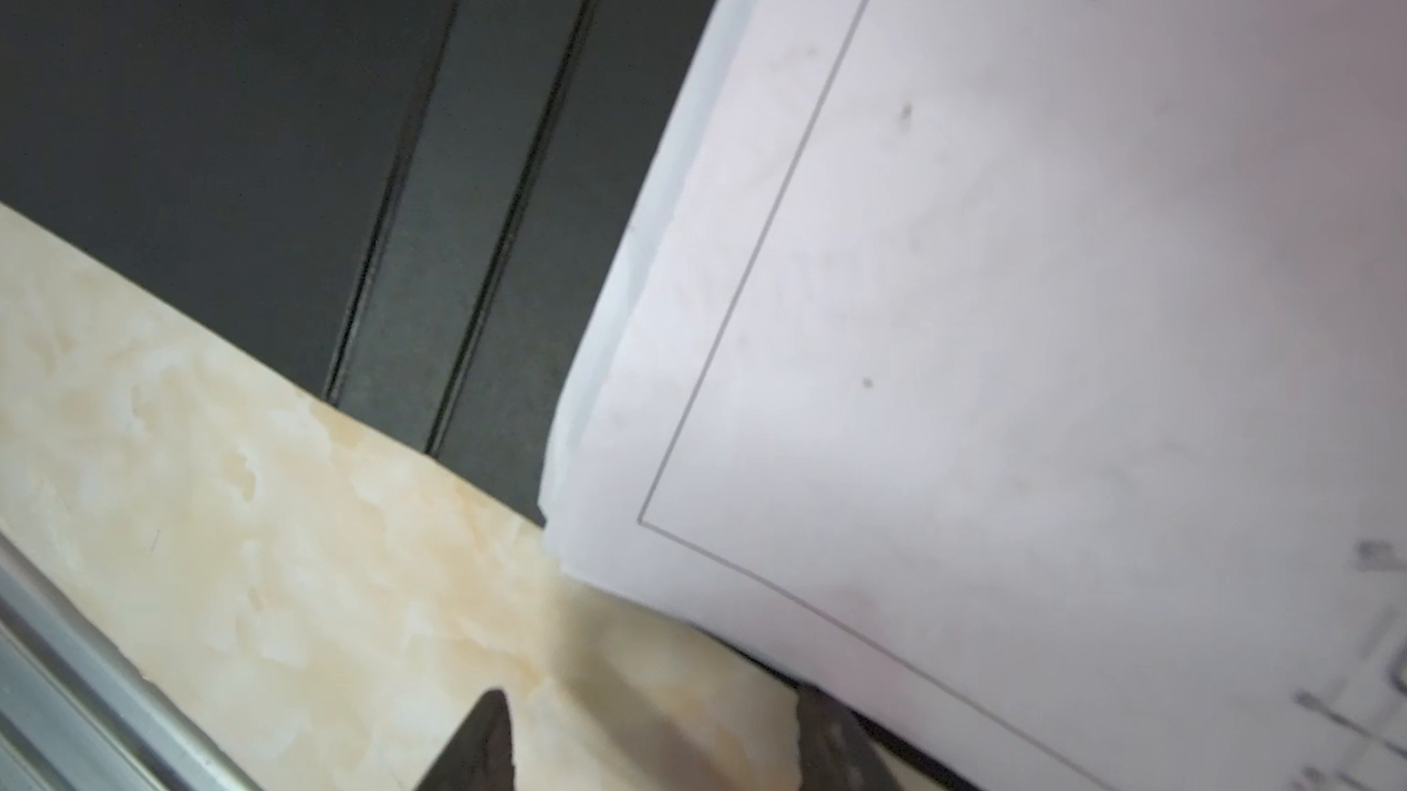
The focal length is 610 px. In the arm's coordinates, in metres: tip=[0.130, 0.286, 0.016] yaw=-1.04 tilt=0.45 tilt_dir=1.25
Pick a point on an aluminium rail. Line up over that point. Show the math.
Aluminium rail: pixel (19, 658)
Where the gripper would land: (664, 686)
Error right in the image ≈ -0.165 m
Error up in the image ≈ -0.022 m, ignoring height (the point only appears above the landing spot because of the viewpoint)
Image right, in the arm's axes = (cos(yaw), sin(yaw)) = (cos(-1.04), sin(-1.04)) = (0.506, -0.862)
Image up, in the arm's axes = (-sin(yaw), cos(yaw)) = (0.862, 0.506)
Move = error right × image right + error up × image up = -0.165 × (0.506, -0.862) + (-0.022) × (0.862, 0.506) = (-0.102, 0.131) m
Goal = tip + move = (0.130, 0.286) + (-0.102, 0.131) = (0.028, 0.417) m
Distance to move = √((-0.102)² + 0.131²) = 0.166 m
Lined up to begin with (within 0.02 m)? 0.166 ≥ 0.02, so no
